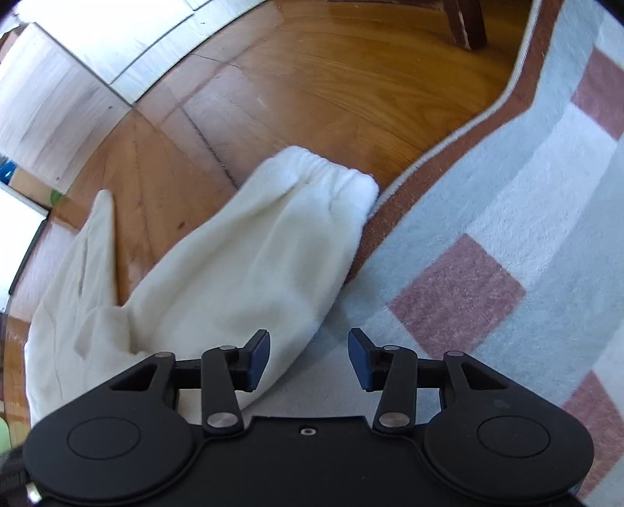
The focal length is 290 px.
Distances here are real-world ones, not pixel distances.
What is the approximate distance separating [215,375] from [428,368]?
6.5cm

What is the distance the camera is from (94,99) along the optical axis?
68.1 cm

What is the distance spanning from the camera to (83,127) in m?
0.719

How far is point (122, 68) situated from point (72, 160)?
377 mm

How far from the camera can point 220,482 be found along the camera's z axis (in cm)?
3.9

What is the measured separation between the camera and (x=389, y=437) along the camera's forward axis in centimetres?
5.1

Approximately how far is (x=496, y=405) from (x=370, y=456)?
0.034 meters

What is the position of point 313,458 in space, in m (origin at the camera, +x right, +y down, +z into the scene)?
(0.001, 0.034, 0.046)

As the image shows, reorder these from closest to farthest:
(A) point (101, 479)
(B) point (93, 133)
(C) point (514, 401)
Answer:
(A) point (101, 479), (C) point (514, 401), (B) point (93, 133)

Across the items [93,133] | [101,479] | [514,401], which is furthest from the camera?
[93,133]

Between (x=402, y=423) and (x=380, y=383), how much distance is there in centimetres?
4.2

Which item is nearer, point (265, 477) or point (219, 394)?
point (265, 477)

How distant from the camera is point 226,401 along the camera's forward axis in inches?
2.53

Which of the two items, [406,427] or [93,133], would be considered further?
[93,133]

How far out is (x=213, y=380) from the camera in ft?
0.245

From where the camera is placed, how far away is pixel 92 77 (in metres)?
0.618

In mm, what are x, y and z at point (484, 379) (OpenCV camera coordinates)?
(52, 31, 71)

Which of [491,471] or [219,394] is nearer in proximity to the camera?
[491,471]

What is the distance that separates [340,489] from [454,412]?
3.2 cm

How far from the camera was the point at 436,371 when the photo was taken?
3.31 inches

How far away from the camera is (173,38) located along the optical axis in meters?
0.693

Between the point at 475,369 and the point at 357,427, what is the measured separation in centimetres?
4.6

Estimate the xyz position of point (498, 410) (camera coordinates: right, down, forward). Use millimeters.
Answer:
(45, 31, 52)
